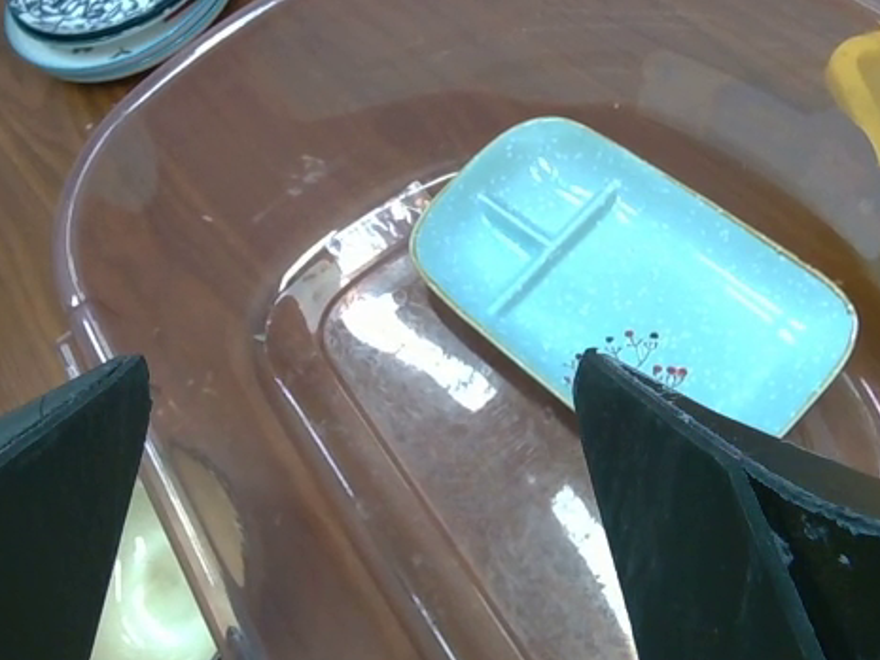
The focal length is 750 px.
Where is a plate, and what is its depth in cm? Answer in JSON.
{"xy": [564, 244], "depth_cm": 42.2}
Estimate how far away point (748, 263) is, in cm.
38.5
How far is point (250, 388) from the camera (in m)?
0.445
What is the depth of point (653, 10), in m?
0.357
